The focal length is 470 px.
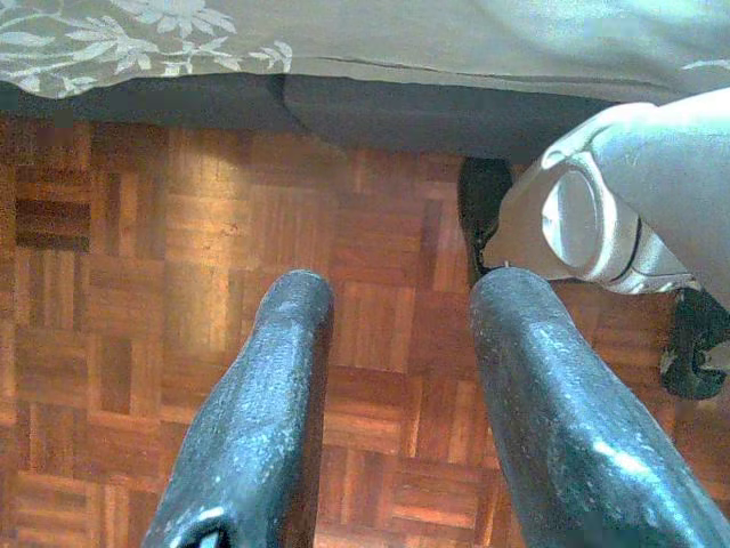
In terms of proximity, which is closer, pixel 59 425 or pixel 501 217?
pixel 501 217

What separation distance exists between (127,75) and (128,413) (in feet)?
1.928

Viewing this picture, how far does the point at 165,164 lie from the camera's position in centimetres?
72.0

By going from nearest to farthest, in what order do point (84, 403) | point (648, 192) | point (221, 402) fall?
point (221, 402) → point (648, 192) → point (84, 403)

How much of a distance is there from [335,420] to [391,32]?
591 millimetres

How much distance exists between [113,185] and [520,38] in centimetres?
66.9

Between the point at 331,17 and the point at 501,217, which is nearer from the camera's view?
the point at 331,17

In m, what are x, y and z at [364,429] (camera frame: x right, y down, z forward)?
(-0.006, 0.254, 0.740)

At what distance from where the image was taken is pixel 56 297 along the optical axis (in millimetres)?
779

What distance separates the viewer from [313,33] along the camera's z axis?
1.108 feet

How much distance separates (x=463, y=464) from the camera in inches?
28.63

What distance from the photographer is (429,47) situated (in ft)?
1.103

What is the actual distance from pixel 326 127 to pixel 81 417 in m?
0.682

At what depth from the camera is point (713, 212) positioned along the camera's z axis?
150mm

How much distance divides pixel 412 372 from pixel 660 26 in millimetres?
546

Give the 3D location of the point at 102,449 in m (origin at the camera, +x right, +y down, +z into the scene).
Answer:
(-0.470, 0.314, 0.807)

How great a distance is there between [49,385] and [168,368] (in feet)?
0.762

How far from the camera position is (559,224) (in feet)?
0.985

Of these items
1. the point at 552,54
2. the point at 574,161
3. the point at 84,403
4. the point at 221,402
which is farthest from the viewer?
the point at 84,403

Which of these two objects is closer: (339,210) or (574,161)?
(574,161)

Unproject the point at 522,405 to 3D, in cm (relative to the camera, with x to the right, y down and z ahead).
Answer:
(2.4, 2.1, 7.0)

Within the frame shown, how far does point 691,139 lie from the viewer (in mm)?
170

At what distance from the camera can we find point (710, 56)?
0.988 feet
